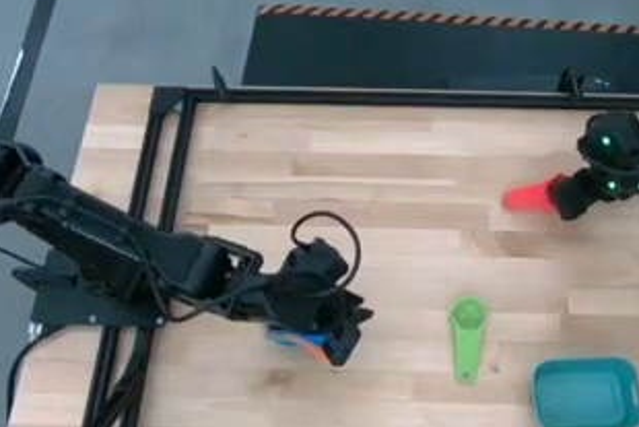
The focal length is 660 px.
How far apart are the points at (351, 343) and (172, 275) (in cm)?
22.0
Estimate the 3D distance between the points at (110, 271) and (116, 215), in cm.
22.8
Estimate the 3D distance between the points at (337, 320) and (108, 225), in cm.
27.8
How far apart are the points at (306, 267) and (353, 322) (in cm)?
9.2
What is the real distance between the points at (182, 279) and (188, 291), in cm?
1.6
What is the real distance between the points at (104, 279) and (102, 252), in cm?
3.9
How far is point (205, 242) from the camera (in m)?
0.737
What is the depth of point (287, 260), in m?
0.898
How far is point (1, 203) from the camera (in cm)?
66.8
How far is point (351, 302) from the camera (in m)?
0.907
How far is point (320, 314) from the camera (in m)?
0.828
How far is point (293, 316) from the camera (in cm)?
71.5
